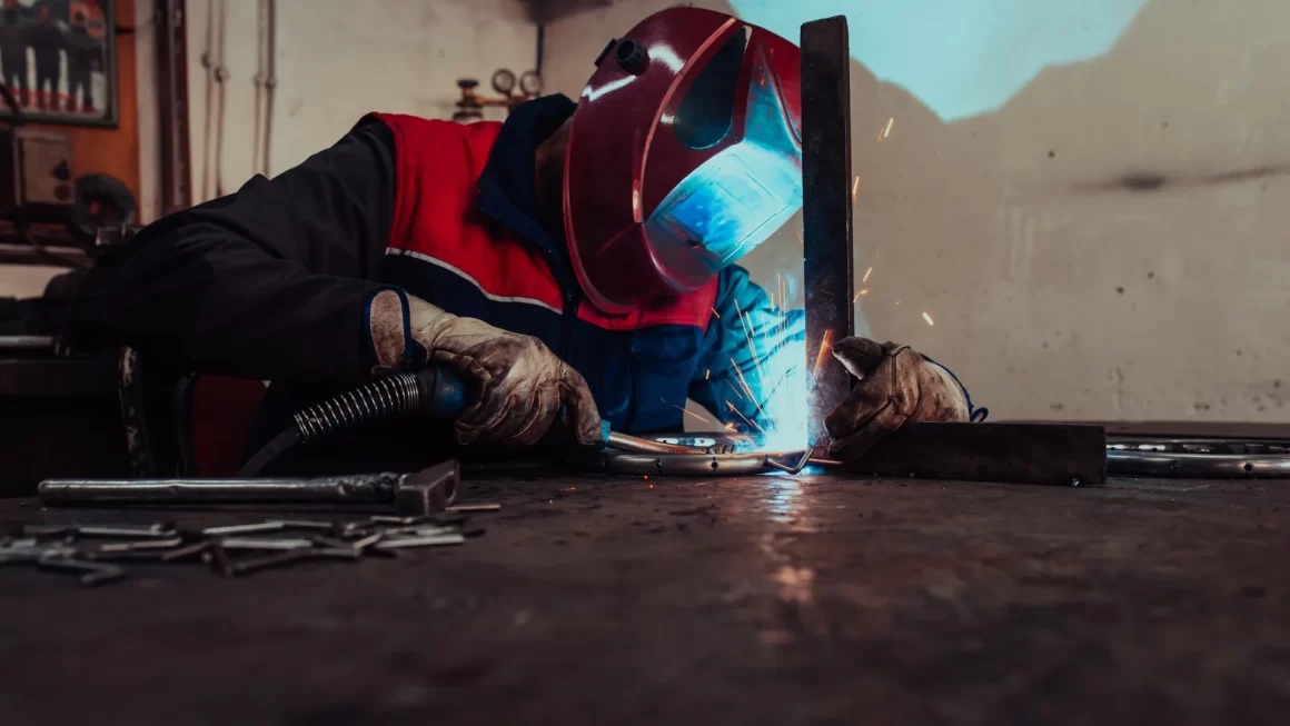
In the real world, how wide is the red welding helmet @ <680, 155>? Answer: About 252 mm across.
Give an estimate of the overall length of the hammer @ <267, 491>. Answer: Estimated 266 mm.
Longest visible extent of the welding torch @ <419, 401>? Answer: 328 mm end to end.
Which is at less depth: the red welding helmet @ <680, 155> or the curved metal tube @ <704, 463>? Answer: That would be the curved metal tube.
